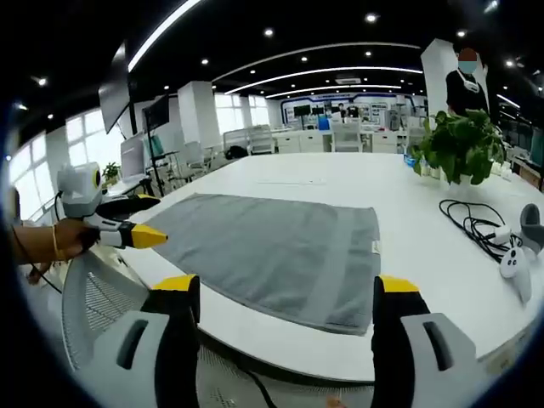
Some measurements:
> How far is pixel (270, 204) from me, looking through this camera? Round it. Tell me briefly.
Roughly 54 cm.
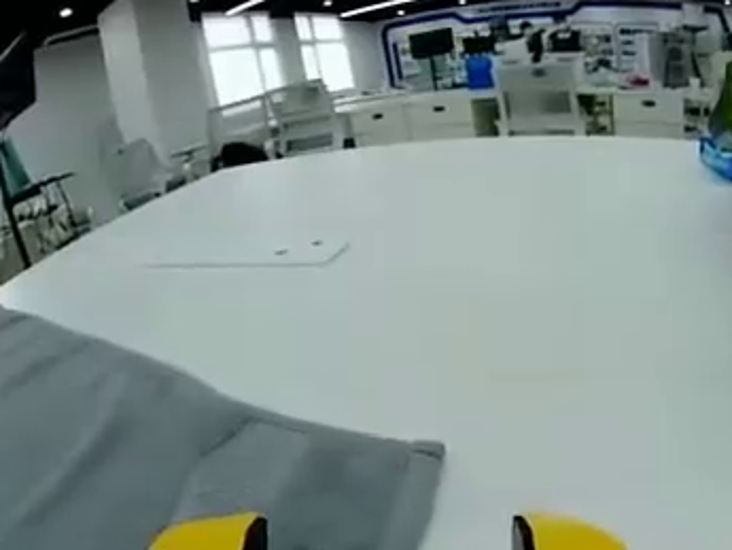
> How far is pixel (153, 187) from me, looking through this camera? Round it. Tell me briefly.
Roughly 338 cm.
